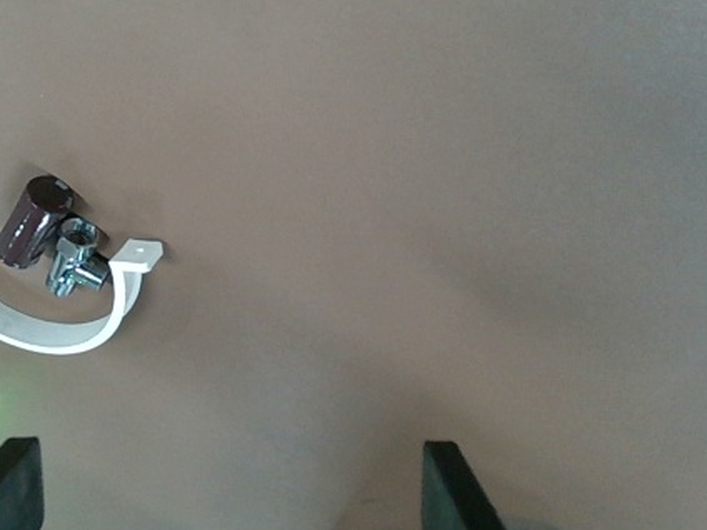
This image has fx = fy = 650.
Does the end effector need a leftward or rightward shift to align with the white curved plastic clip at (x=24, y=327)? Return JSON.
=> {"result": "left"}
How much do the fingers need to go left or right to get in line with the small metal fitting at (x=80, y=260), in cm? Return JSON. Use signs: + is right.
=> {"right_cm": -11}
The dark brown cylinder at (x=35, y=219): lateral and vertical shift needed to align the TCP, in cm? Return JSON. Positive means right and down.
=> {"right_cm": -13, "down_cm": -5}
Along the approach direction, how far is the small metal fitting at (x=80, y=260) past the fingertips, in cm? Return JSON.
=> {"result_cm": 24}
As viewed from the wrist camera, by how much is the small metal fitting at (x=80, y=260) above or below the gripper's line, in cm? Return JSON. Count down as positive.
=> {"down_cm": -2}
